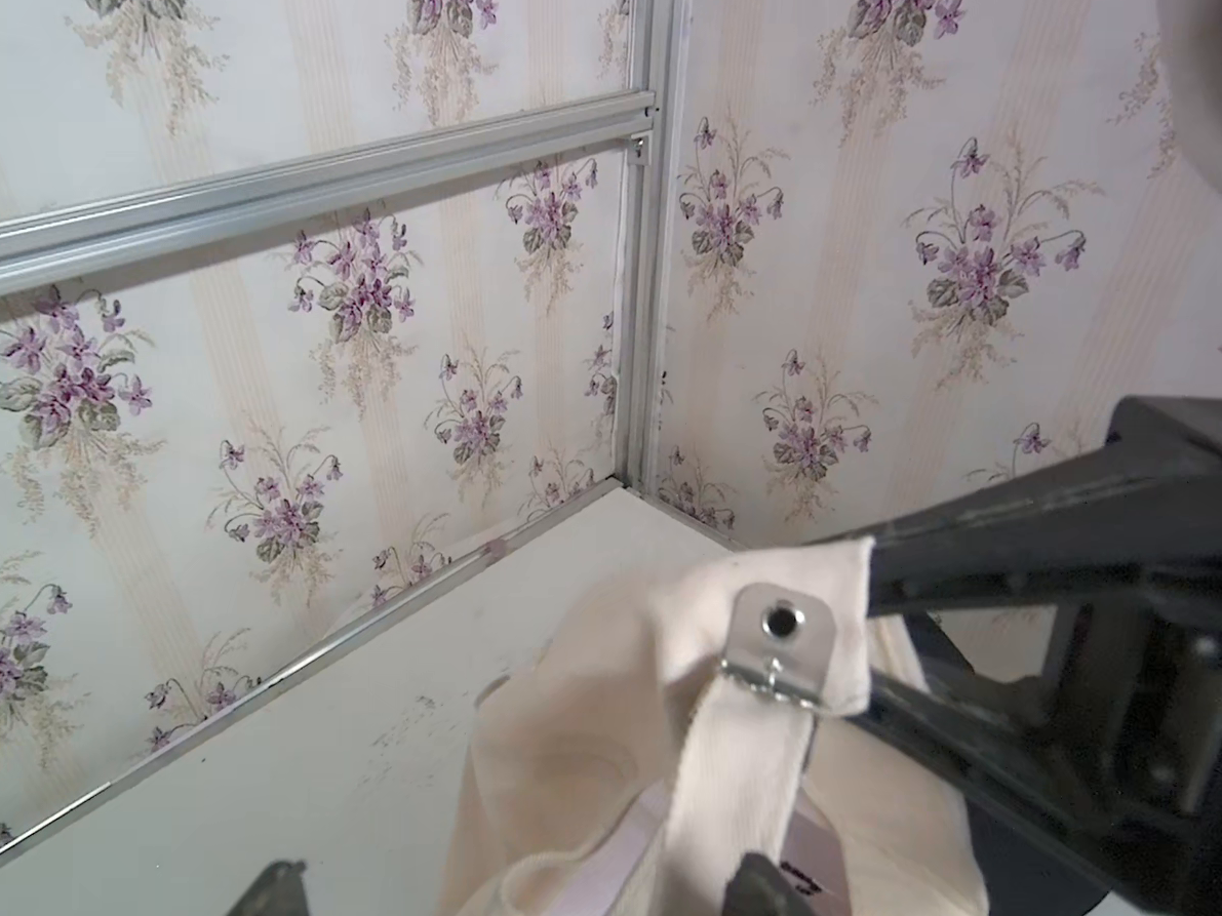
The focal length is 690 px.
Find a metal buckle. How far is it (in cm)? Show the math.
Location: (775, 654)
Edge pixels: (772, 697), (795, 591)
Span in pixels = sqrt((795 - 772)^2 + (697 - 591)^2) = 108 px
Physical span: about 1.9 cm
Distance = focal length * physical span / span in pixels = 690 * 1.9 / 108 = 12.1 cm
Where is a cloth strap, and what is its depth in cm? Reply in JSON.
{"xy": [720, 829], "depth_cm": 10.7}
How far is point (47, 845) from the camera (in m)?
0.52
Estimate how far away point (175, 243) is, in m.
0.43
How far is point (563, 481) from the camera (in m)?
0.86
